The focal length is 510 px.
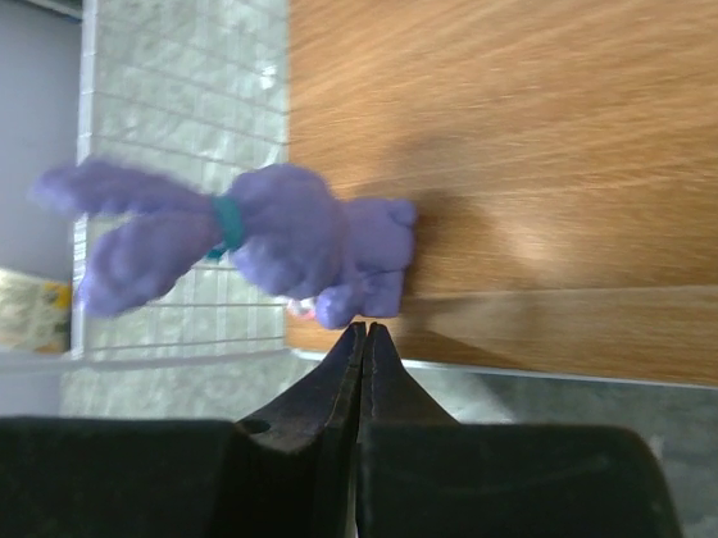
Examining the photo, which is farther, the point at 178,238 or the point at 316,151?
the point at 316,151

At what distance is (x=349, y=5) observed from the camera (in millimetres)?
178

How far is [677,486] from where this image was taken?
0.108 metres

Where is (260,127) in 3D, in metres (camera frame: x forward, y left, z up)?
(0.242, 0.046, 0.067)

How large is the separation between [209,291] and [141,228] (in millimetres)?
182

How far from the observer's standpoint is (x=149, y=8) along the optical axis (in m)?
0.355

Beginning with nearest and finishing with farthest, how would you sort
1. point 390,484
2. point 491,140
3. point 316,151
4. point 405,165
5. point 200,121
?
1. point 390,484
2. point 491,140
3. point 405,165
4. point 316,151
5. point 200,121

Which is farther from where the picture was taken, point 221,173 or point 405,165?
point 221,173

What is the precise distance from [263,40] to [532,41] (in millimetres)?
158

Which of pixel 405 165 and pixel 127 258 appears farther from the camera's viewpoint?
pixel 405 165

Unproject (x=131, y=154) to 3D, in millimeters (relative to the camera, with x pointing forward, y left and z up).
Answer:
(369, 163, 82)

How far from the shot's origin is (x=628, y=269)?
0.106m

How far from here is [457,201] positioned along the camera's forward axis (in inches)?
5.51

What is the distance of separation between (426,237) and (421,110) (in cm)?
3.9

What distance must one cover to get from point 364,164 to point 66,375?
1.420 ft

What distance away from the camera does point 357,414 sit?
0.086 meters

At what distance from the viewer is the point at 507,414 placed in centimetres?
14.0

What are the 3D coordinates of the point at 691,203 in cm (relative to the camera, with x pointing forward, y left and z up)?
(9.7, -6.7, 1.3)

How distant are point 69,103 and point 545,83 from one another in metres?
0.515

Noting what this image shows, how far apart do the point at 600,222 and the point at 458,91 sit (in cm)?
5.7

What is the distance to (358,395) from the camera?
0.093m

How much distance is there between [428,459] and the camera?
32 millimetres

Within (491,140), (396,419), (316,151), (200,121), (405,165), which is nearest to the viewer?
(396,419)
